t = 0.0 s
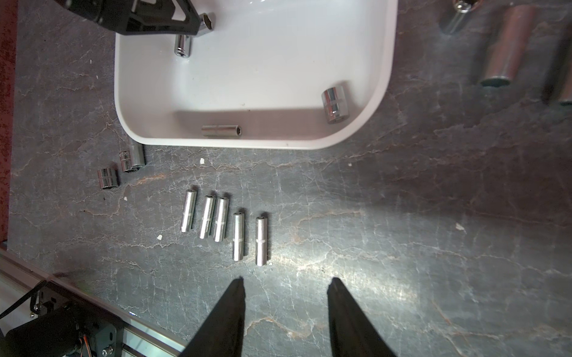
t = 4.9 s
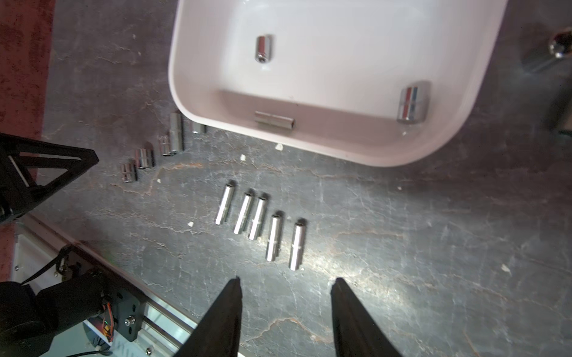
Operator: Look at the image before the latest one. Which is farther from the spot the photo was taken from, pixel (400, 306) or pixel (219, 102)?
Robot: pixel (219, 102)
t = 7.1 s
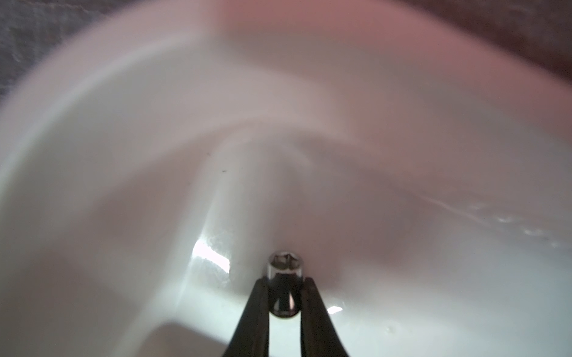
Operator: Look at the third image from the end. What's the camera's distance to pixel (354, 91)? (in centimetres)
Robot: 18.6
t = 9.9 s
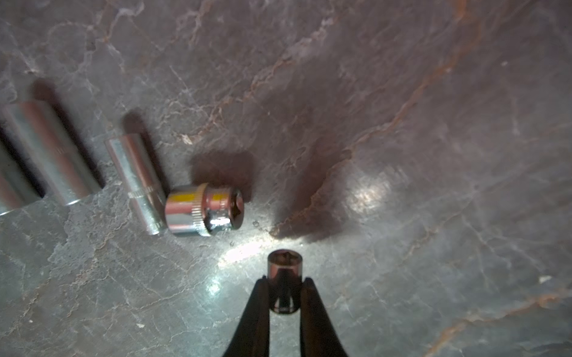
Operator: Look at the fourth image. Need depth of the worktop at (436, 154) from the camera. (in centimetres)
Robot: 9.5
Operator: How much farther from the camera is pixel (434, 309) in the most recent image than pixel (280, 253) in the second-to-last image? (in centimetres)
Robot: 2.7
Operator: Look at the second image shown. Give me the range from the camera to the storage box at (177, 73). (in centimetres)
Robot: 19.6
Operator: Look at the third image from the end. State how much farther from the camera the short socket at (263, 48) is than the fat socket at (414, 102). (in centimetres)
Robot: 5.3
